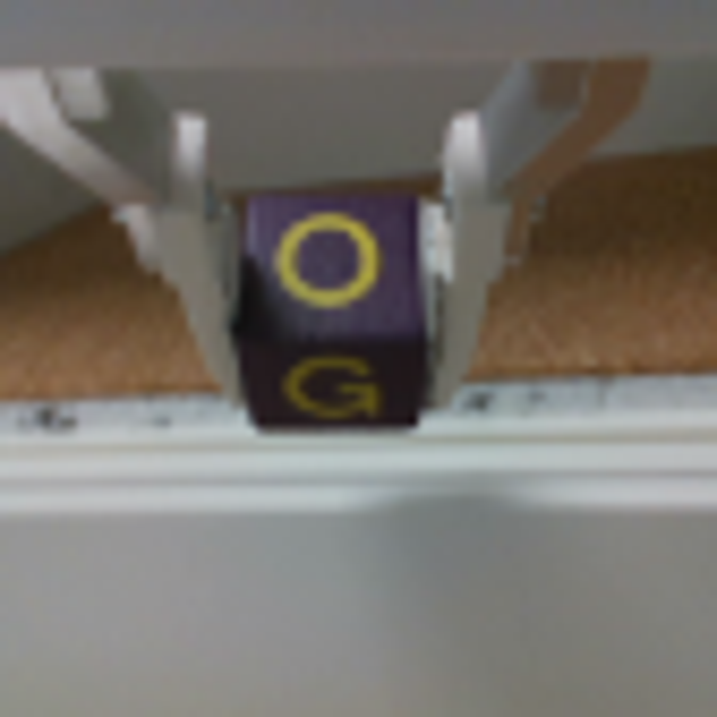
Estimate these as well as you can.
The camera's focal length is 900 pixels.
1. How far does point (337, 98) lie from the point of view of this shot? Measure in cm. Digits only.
47.3
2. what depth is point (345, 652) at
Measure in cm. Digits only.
23.3
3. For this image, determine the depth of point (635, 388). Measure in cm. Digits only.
23.3
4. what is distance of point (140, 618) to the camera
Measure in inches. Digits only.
9.5
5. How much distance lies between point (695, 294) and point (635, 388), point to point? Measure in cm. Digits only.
6.1
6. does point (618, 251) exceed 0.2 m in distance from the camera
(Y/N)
Y
